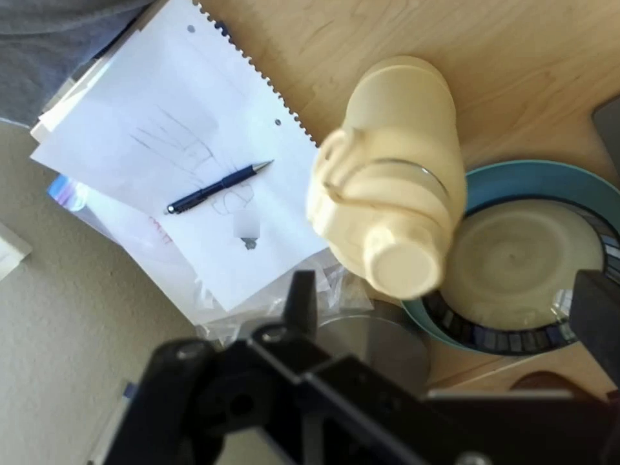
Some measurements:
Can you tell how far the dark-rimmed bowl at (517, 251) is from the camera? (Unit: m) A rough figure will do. Around 0.50 metres.
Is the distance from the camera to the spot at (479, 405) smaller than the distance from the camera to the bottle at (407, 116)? Yep.
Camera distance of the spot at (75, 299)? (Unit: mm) Around 649 millimetres.
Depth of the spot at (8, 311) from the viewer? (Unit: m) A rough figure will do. Around 0.59 metres.
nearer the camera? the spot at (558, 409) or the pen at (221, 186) The spot at (558, 409).
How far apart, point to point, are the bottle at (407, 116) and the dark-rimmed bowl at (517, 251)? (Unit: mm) Around 275 millimetres.
